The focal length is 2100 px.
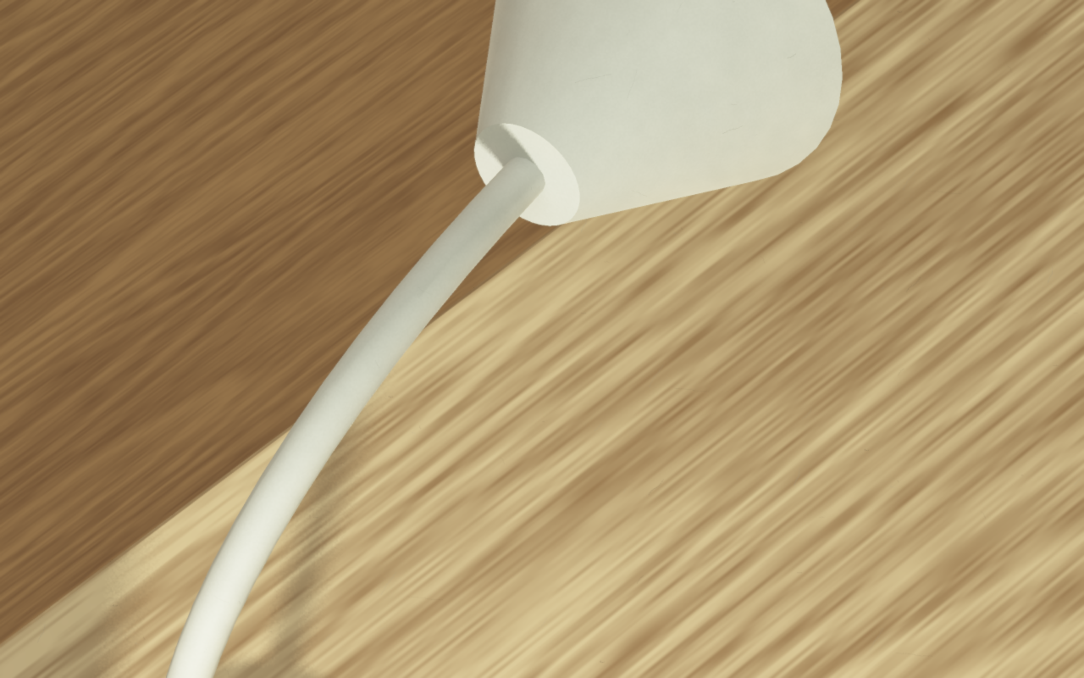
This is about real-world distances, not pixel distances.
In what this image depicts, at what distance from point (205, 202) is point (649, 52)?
1.214m

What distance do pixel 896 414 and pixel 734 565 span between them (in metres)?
0.112

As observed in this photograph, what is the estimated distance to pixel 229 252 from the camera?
1817mm

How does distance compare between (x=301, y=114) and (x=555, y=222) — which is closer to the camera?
(x=555, y=222)

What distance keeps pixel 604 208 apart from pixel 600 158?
0.075 feet

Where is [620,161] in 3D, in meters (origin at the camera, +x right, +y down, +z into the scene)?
(0.025, -0.056, 0.665)

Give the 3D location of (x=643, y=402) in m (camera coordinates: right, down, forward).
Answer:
(0.050, 0.032, 1.048)

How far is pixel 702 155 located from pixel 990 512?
413mm

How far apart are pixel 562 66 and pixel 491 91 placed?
0.090 ft

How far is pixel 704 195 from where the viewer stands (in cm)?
107.8

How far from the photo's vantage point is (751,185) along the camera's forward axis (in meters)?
1.080

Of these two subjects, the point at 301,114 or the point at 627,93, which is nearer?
the point at 627,93

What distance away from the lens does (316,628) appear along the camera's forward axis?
3.339 feet

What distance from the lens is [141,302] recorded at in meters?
1.805

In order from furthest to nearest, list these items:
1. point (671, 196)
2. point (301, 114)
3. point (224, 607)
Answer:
1. point (301, 114)
2. point (671, 196)
3. point (224, 607)

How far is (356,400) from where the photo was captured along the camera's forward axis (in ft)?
2.052

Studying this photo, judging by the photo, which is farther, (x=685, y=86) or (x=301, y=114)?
(x=301, y=114)

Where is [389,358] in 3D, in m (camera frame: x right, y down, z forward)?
(-0.046, 0.006, 0.629)

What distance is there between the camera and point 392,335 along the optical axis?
0.629m

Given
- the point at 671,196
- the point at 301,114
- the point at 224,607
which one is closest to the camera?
the point at 224,607

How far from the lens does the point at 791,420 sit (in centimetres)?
104.5

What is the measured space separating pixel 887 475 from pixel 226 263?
2.967ft

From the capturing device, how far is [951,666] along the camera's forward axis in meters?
1.012
